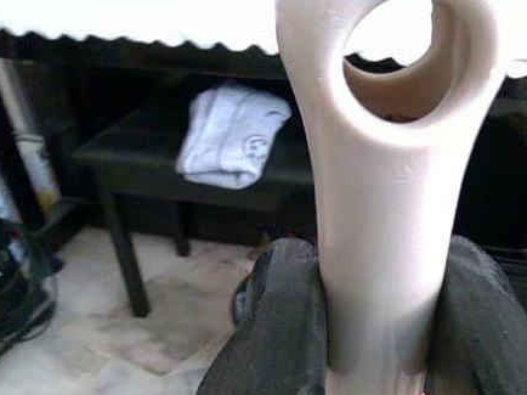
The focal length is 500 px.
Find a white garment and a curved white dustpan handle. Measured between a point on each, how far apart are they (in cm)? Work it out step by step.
White garment: pixel (234, 122), depth ≈ 88.9 cm
Curved white dustpan handle: pixel (389, 176), depth ≈ 6.3 cm
Offset across the image ≈ 28.1 cm
Depth offset = 88.9 − 6.3 = 82.6 cm
Total distance = √(offset across the image² + depth offset²) = √(28.1² + 82.6²) = 87.2 cm
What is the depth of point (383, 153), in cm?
6.1
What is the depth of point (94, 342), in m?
1.120
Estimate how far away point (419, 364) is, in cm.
9.0
